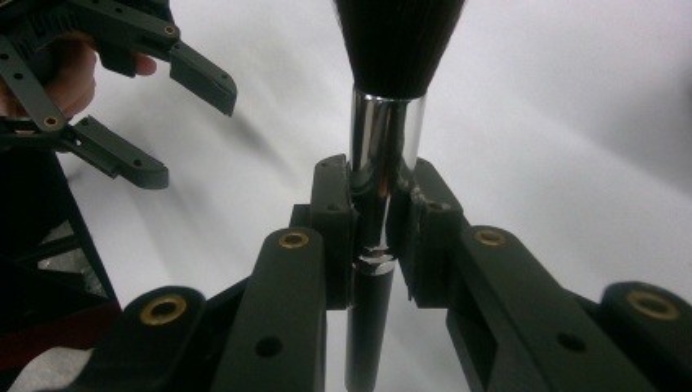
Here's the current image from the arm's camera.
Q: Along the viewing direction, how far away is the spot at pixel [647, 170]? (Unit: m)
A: 0.146 m
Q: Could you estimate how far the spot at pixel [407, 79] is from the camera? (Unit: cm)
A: 7.2 cm
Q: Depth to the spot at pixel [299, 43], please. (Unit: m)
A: 0.255 m
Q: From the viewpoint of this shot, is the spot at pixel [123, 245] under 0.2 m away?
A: no
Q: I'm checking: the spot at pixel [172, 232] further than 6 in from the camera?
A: yes
